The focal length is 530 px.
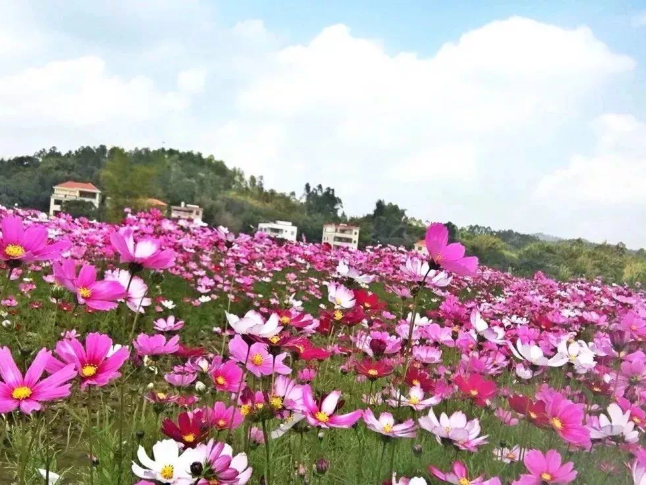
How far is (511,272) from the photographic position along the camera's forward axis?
340 centimetres

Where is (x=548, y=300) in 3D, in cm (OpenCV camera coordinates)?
(103, 27, 245)

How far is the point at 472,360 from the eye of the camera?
122 centimetres

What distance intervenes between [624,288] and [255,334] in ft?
7.04

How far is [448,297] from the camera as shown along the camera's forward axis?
204 centimetres

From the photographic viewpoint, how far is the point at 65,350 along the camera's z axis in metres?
0.57

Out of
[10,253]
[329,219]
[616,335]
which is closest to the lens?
[10,253]

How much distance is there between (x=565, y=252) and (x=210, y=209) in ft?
22.6

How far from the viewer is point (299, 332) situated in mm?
877

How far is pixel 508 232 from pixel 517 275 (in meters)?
1.24

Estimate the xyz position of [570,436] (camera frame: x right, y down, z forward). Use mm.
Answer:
(327, 256, 704)

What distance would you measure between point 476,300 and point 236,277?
4.75 feet

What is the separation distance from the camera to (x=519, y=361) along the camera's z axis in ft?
3.51

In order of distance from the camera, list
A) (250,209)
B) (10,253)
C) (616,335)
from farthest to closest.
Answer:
(250,209) > (616,335) > (10,253)

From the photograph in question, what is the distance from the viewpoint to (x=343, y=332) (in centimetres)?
179

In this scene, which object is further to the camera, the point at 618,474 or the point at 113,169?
the point at 113,169

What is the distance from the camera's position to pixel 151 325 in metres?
2.66

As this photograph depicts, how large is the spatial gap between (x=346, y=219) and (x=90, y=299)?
511 centimetres

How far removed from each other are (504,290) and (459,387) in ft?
7.81

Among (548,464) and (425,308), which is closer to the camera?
(548,464)

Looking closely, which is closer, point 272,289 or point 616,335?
point 616,335

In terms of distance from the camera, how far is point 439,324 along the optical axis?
1616mm

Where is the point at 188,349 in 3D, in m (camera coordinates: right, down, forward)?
(-0.25, 0.20, 0.99)
